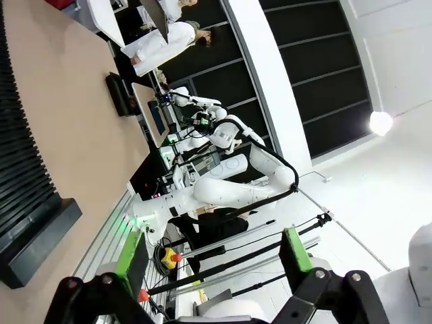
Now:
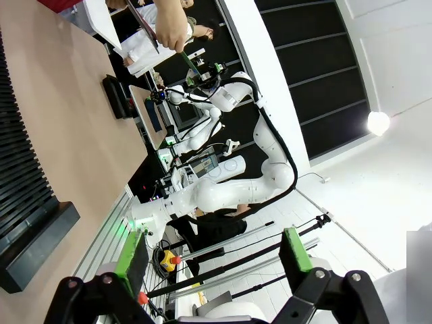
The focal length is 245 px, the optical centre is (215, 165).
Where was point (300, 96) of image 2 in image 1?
[302, 95]
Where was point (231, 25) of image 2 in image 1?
[234, 24]
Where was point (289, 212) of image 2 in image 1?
[290, 211]
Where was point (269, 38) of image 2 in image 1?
[273, 37]
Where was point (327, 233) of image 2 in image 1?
[327, 232]
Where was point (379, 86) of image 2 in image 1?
[382, 86]
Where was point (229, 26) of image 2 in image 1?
[232, 24]
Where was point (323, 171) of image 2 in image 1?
[325, 170]
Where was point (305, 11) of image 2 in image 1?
[308, 10]
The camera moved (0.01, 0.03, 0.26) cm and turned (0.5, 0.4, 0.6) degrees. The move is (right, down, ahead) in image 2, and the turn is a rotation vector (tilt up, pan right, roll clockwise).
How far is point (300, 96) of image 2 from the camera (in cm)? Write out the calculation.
In image 1: (302, 95)
Lens distortion: too large to triangulate
Estimated depth ≈ 529.1 cm
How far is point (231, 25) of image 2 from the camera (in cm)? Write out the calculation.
In image 1: (234, 24)
Lens distortion: too large to triangulate
Estimated depth ≈ 455.8 cm
